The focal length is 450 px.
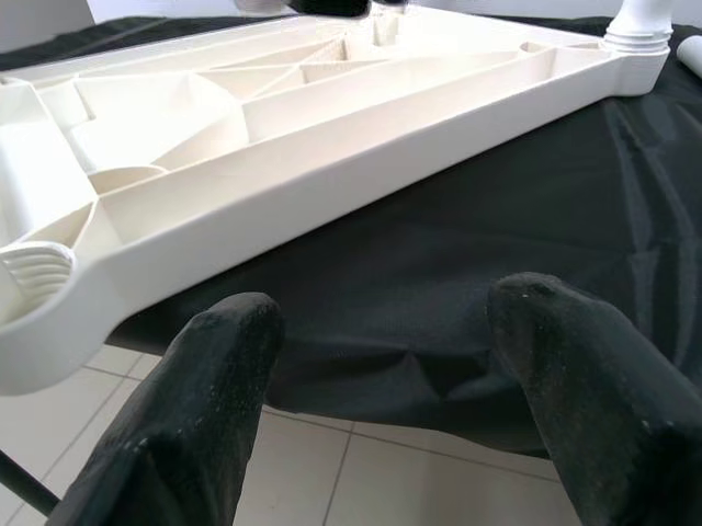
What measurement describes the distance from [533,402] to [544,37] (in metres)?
0.316

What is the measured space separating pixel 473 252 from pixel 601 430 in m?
0.128

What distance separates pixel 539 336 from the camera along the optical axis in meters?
0.082

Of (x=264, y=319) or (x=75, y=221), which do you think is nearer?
(x=264, y=319)

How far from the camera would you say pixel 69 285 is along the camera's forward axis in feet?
0.410

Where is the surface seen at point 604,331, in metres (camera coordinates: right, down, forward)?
(0.039, 0.012, 0.068)

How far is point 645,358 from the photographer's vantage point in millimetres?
63

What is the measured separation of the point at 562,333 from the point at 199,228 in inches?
4.73

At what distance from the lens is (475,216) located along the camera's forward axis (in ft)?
0.687

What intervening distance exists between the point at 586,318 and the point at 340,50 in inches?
14.73

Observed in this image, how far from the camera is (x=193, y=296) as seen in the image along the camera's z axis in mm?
165

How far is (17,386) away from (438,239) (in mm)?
157

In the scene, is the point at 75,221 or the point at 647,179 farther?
the point at 647,179

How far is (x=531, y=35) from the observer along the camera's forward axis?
0.326 meters

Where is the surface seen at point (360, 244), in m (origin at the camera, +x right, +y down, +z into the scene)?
(0.004, -0.005, 0.192)

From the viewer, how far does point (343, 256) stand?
0.187 m

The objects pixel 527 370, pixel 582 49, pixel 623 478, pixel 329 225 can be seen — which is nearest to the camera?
pixel 623 478

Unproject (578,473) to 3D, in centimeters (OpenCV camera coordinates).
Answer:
(3.6, 3.5, 7.1)

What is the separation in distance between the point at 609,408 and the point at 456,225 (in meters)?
0.146

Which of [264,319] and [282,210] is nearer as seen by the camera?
[264,319]

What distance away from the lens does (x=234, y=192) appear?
173 mm

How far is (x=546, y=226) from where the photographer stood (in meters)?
0.202

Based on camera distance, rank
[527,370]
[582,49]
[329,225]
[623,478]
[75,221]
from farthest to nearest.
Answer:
[582,49]
[329,225]
[75,221]
[527,370]
[623,478]
